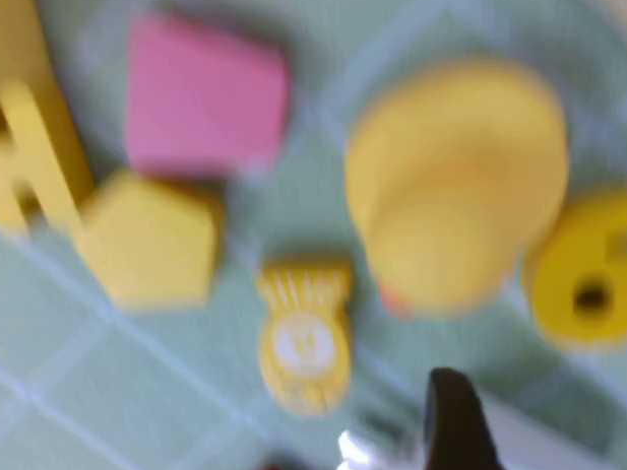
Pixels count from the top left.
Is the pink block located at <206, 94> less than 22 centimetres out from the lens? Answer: Yes.
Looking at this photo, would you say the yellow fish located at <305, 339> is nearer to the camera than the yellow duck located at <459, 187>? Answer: No.
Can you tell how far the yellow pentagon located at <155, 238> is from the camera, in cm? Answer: 14.6 centimetres.
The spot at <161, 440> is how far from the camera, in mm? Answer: The depth is 183 millimetres.
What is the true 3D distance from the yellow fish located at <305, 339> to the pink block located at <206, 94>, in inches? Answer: I'd say 2.5 inches.
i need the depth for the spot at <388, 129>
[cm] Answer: Roughly 13.0 centimetres from the viewpoint.
